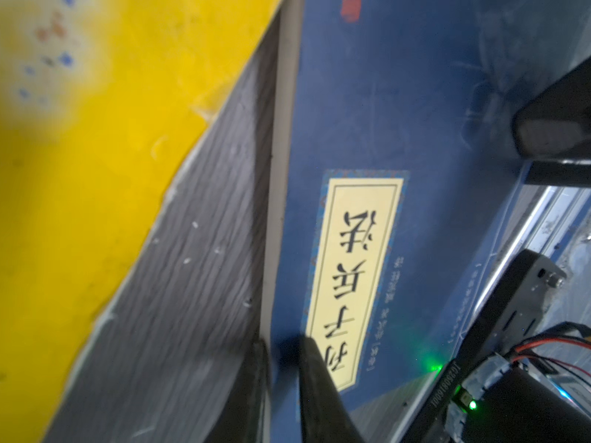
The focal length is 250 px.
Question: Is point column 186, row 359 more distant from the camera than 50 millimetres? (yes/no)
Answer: Yes.

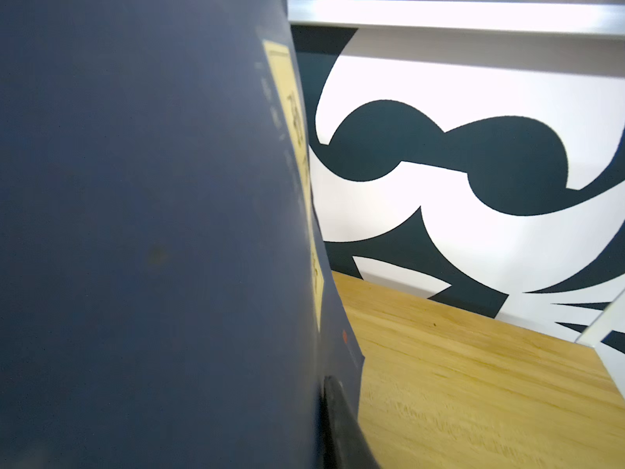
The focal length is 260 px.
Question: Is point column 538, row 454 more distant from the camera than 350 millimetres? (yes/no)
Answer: No.

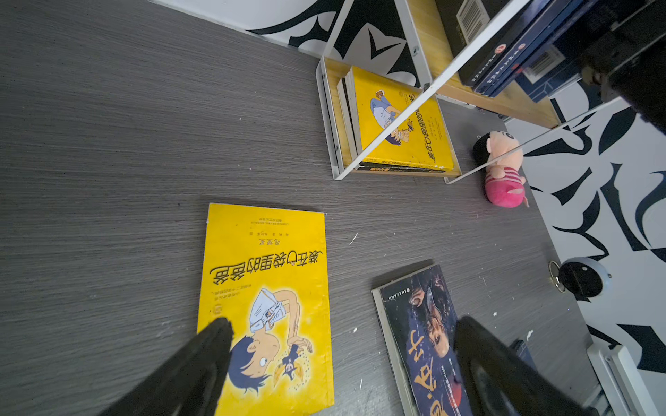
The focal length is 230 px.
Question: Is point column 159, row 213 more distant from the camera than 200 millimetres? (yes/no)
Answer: Yes.

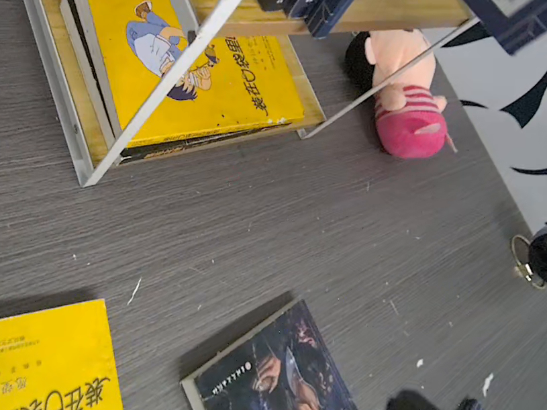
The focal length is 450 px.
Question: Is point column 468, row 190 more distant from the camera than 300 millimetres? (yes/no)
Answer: Yes.

